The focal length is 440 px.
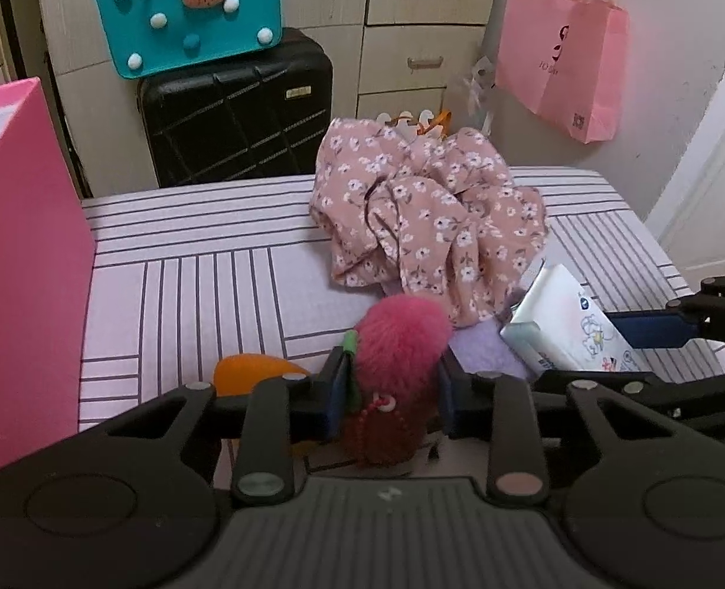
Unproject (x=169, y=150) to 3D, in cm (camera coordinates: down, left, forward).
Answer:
(-24.5, 34.3, 69.4)

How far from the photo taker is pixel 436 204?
6.73 inches

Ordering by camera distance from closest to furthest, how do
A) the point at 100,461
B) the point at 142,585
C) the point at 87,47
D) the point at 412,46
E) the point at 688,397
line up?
1. the point at 142,585
2. the point at 100,461
3. the point at 688,397
4. the point at 87,47
5. the point at 412,46

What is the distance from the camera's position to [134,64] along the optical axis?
58.1 cm

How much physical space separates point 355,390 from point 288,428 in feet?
0.207

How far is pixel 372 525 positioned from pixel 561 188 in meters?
0.312

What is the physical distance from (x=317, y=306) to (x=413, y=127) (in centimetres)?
100.9

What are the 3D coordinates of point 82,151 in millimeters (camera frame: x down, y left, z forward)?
(-307, 647, 820)

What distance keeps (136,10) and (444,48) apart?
2.491ft

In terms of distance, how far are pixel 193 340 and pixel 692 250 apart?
103.8 centimetres

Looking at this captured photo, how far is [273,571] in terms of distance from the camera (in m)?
0.043

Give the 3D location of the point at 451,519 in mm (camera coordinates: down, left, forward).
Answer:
(30, -11, 52)

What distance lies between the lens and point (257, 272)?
0.748 feet

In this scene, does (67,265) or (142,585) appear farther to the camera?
(67,265)

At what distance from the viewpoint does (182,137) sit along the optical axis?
0.685 metres

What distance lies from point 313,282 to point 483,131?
37.15 inches

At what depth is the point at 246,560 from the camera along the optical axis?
0.146 feet

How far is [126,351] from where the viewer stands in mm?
191

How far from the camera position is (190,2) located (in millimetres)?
517

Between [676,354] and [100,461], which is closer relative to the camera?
[100,461]

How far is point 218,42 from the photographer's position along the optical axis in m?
0.612

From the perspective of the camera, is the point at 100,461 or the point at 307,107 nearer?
the point at 100,461

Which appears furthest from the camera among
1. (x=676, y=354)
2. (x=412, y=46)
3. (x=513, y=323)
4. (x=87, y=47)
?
(x=412, y=46)
